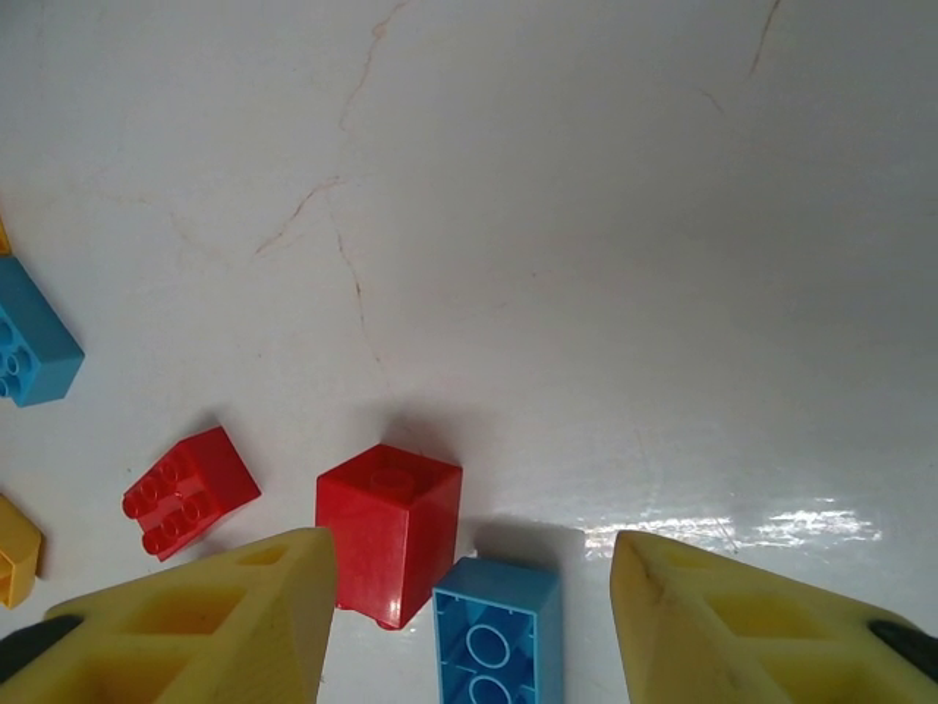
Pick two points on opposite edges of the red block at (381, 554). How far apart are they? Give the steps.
Actual size ≈ 5.0 cm
Opposite edges: (375, 619), (392, 447)
Size in the image = √((392 - 375)² + (619 - 447)²) = 173 px
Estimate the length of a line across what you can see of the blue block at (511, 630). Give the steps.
Actual size ≈ 3.6 cm
Opposite edges: (437, 630), (562, 630)
Size in the image = 562 - 437 = 125 px
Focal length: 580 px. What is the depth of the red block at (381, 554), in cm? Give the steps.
Depth = focal length × actual size / size in the image = 580 × 5.0 / 173 = 16.8 cm
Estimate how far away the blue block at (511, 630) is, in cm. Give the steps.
Depth = focal length × actual size / size in the image = 580 × 3.6 / 125 = 16.7 cm
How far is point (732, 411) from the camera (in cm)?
14.1
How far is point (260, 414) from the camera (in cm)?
21.4
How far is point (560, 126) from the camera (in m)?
0.148
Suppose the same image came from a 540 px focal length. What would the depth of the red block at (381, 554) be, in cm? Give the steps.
Depth = focal length × actual size / size in the image = 540 × 5.0 / 173 = 15.6 cm
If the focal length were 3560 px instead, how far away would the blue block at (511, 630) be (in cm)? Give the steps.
Depth = focal length × actual size / size in the image = 3560 × 3.6 / 125 = 102.5 cm
